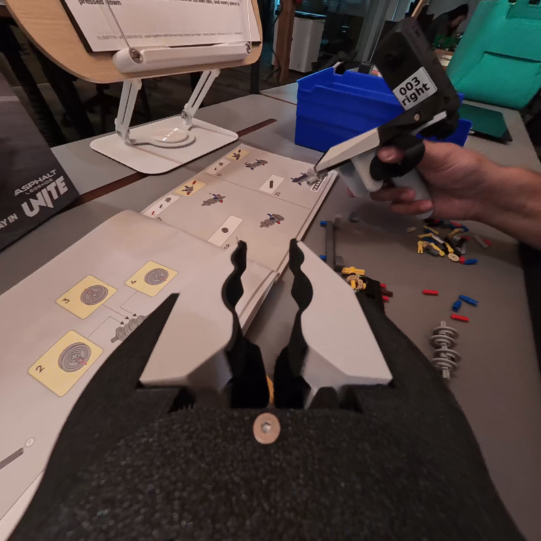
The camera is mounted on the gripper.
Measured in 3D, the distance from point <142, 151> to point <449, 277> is 48.4 centimeters.
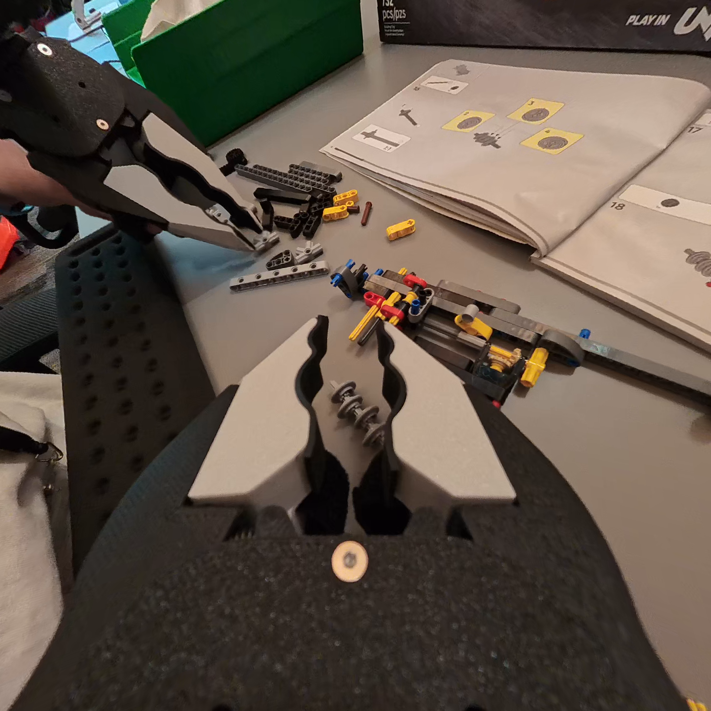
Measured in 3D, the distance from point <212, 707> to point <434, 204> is 28.6 centimeters.
